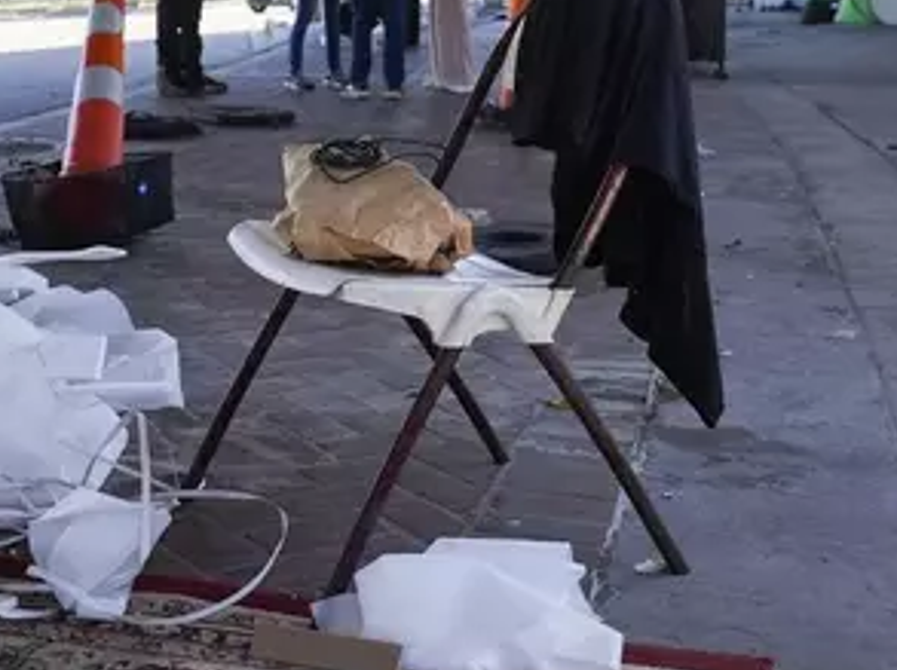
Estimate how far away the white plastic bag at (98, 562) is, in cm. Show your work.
Endpoints: (28, 524), (168, 524)
Physical span ≈ 26.8 cm
Span in the image = 168 − 28 = 140 px
Focal length ≈ 1540 px
Depth = focal length × physical span / span in the image = 1540 × 26.8 / 140 = 294.8 cm
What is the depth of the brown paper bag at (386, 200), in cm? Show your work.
Endpoints: (274, 217), (473, 236)
Physical span ≈ 37.7 cm
Span in the image = √((473 − 274)² + (236 − 217)²) = 200 px
Depth = focal length × physical span / span in the image = 1540 × 37.7 / 200 = 290.3 cm
